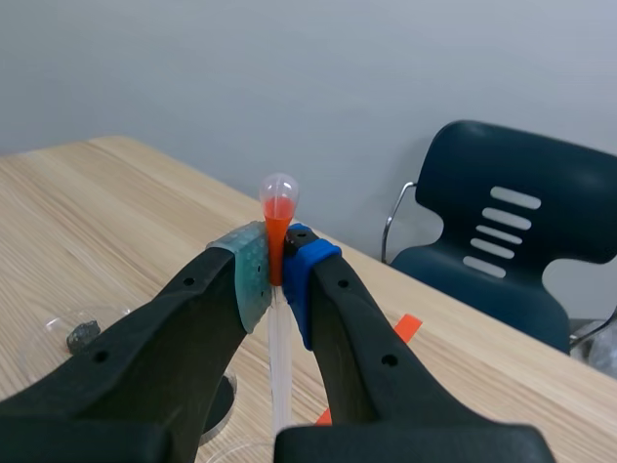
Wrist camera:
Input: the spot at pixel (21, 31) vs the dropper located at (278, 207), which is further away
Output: spot at pixel (21, 31)
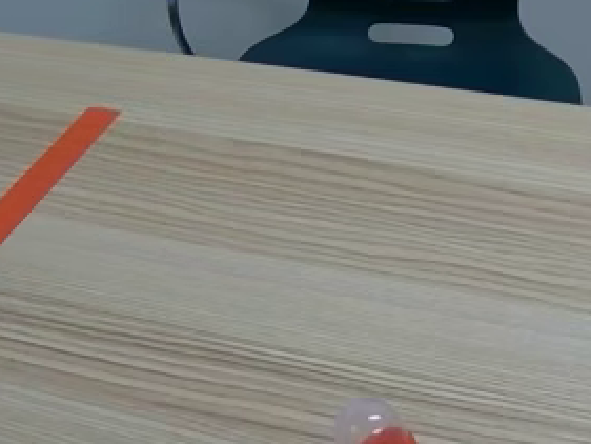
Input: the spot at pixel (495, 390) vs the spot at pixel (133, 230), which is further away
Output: spot at pixel (133, 230)
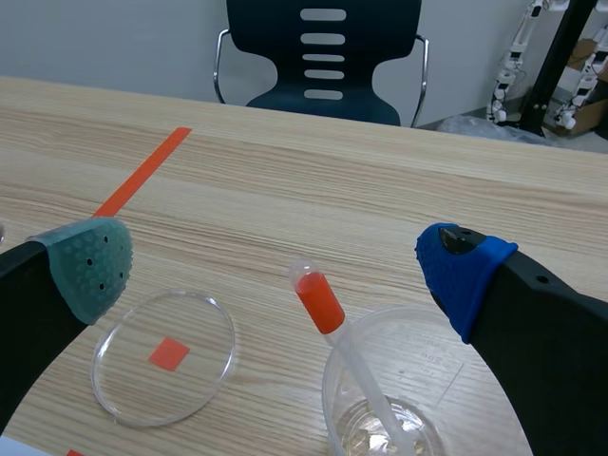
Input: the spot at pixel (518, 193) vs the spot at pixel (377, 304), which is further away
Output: spot at pixel (518, 193)
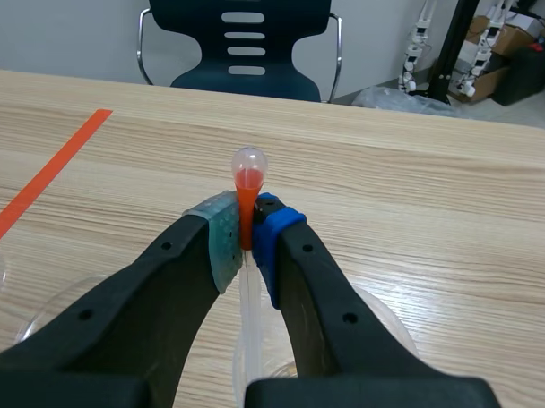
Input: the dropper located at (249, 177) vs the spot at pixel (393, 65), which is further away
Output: spot at pixel (393, 65)
